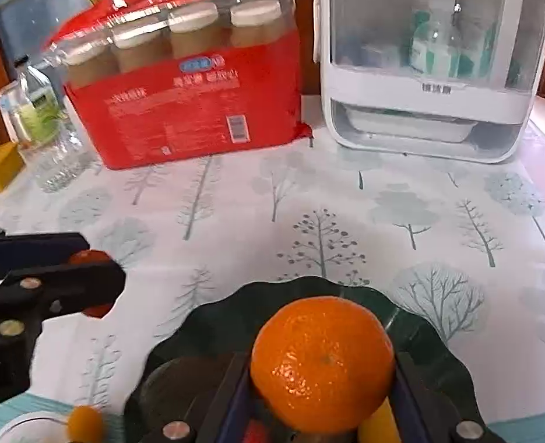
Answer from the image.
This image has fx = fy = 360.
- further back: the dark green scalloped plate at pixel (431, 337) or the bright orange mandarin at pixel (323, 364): dark green scalloped plate
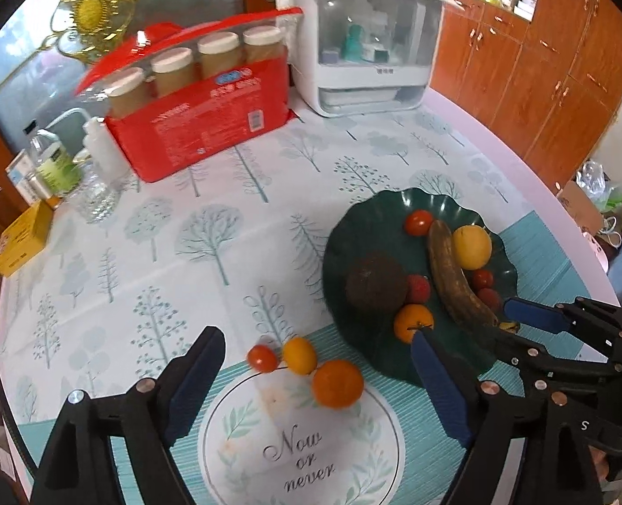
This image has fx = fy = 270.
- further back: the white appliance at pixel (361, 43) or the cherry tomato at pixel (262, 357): white appliance
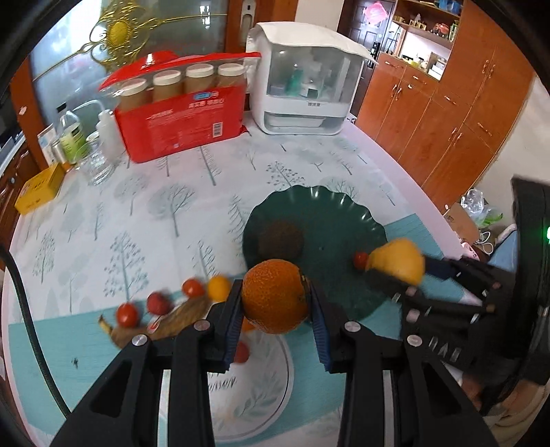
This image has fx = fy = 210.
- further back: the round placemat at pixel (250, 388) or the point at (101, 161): point at (101, 161)
